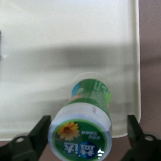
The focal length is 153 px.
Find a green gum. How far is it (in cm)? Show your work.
Pixel: (86, 117)
Edge pixels: (53, 119), (111, 119)
Apparent span = 111 - 53 = 58 px
True span ≈ 4.8 cm
Distance from the camera = focal length × true span / apparent span = 153 × 4.8 / 58 = 12.7 cm
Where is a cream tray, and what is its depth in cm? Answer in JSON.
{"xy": [70, 19], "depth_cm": 17.8}
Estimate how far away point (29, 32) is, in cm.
18.6
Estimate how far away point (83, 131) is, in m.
0.121
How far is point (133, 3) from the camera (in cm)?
17.0
